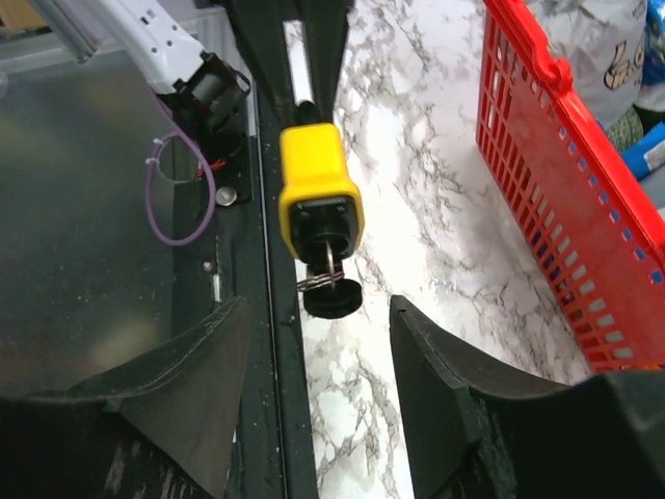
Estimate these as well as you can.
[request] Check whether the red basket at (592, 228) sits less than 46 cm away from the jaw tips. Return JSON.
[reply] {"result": true}
